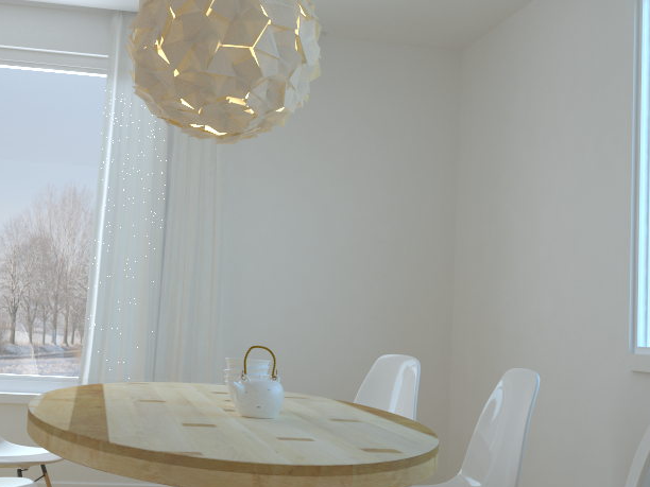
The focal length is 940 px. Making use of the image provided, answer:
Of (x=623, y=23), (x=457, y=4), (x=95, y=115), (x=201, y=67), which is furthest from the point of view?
(x=95, y=115)

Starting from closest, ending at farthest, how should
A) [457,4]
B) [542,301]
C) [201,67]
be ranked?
[201,67], [542,301], [457,4]

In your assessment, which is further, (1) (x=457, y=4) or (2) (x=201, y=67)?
(1) (x=457, y=4)

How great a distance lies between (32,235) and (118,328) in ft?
2.41

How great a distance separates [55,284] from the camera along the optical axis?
5.19 meters

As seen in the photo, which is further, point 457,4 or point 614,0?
point 457,4

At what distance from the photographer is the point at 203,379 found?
204 inches

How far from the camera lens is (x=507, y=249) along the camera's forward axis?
16.3 ft

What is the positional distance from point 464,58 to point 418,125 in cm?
49

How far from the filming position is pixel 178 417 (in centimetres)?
265

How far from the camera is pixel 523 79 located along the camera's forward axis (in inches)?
193

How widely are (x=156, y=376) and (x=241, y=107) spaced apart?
2579 mm

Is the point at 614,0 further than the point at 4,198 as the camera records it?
No

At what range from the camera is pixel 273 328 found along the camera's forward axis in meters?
5.37

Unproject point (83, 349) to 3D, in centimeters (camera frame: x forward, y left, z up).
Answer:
(506, 132, -58)

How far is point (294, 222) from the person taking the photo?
544cm

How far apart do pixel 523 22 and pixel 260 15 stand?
2.52 m

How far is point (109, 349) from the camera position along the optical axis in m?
5.03

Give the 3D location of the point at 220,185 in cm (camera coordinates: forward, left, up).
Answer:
(528, 59, 33)

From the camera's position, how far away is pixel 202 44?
2782 mm

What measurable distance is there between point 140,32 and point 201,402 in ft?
4.05

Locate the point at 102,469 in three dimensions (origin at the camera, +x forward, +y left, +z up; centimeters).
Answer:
(207, 50, -51)

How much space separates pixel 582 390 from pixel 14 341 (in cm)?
298
